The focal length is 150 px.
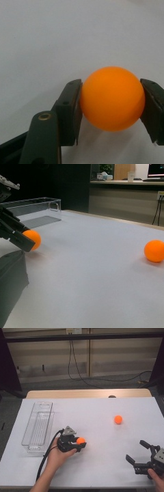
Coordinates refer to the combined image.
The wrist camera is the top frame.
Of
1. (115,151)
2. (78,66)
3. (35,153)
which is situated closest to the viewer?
(35,153)

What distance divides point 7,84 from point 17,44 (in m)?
0.047

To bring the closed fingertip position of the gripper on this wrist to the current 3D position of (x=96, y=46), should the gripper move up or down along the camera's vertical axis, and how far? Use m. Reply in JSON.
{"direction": "up", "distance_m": 0.047}

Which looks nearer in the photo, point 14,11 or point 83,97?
point 83,97

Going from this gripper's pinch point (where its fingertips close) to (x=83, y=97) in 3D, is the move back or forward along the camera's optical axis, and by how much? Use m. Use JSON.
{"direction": "back", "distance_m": 0.026}

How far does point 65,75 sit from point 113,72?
69 millimetres

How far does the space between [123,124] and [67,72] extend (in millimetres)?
83

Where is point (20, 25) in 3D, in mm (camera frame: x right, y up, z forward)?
(-68, 63, 171)

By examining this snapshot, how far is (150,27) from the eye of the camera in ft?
0.647

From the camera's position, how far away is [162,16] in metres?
0.215

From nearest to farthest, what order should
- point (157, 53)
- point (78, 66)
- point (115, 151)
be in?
point (115, 151) < point (78, 66) < point (157, 53)

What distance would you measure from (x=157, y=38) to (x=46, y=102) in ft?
0.525

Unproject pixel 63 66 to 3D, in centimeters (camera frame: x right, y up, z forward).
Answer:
(-1.8, 1.5, 14.8)

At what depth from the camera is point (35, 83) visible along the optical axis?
5.33 inches

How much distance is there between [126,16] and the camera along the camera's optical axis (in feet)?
0.671

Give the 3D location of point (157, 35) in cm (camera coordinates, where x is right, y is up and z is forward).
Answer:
(10.2, 6.3, 19.0)

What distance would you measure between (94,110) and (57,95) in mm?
59

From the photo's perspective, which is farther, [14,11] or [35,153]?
[14,11]

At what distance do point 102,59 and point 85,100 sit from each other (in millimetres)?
85

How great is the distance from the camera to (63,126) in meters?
0.073

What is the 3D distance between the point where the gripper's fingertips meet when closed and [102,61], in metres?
0.054

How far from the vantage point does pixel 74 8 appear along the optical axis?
20.0 cm

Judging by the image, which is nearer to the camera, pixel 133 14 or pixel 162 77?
pixel 162 77

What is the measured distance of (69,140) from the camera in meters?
0.074

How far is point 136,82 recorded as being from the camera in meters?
0.081

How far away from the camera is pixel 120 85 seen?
7.6cm

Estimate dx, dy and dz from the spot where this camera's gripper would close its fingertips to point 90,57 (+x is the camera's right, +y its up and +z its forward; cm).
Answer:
(-1.1, 3.3, 4.5)
